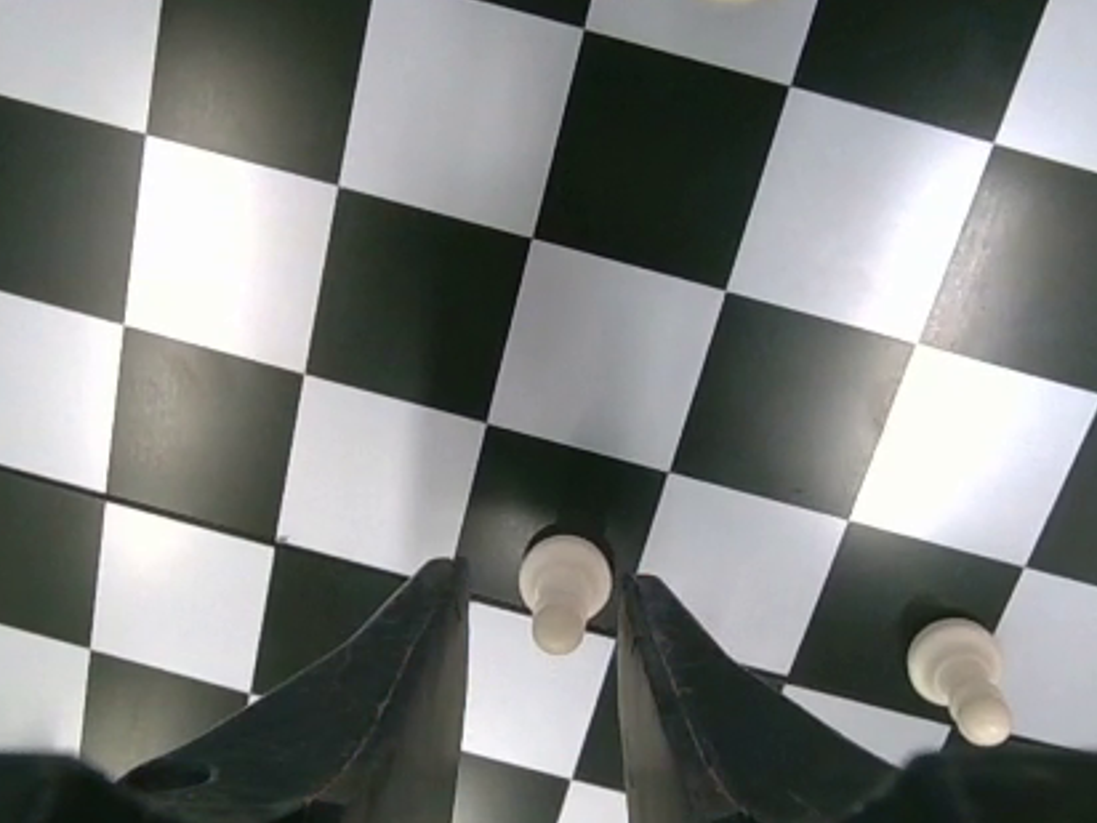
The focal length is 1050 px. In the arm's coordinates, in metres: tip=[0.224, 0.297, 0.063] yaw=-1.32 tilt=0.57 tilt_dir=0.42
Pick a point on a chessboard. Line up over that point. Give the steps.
Chessboard: at (262, 251)
Spot straight below the gripper: (560, 524)
Offset right in the picture ≈ -0.048 m
Offset up in the picture ≈ 0.044 m
Picture right, in the arm's axes = (cos(yaw), sin(yaw)) = (cos(-1.32), sin(-1.32)) = (0.248, -0.969)
Picture up, in the arm's axes = (-sin(yaw), cos(yaw)) = (0.969, 0.248)
Move = offset right × picture right + offset up × picture up = -0.048 × (0.248, -0.969) + 0.044 × (0.969, 0.248) = (0.031, 0.057) m
Goal = tip + move = (0.224, 0.297) + (0.031, 0.057) = (0.255, 0.354) m
Length of the move = √(0.031² + 0.057²) = 0.065 m
Lined up before the move (within 0.02 m)? 0.065 ≥ 0.02, so no
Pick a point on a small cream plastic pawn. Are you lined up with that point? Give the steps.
Small cream plastic pawn: at (954, 656)
Spot straight below the gripper: (560, 524)
Offset right in the picture ≈ 0.067 m
Offset up in the picture ≈ -0.019 m
Picture right, in the arm's axes = (cos(yaw), sin(yaw)) = (cos(-1.32), sin(-1.32)) = (0.248, -0.969)
Picture up, in the arm's axes = (-sin(yaw), cos(yaw)) = (0.969, 0.248)
Move = offset right × picture right + offset up × picture up = 0.067 × (0.248, -0.969) + (-0.019) × (0.969, 0.248) = (-0.002, -0.070) m
Goal = tip + move = (0.224, 0.297) + (-0.002, -0.070) = (0.222, 0.227) m
Length of the move = √((-0.002)² + (-0.070)²) = 0.070 m
Lined up (within 0.02 m)? 0.070 ≥ 0.02, so no
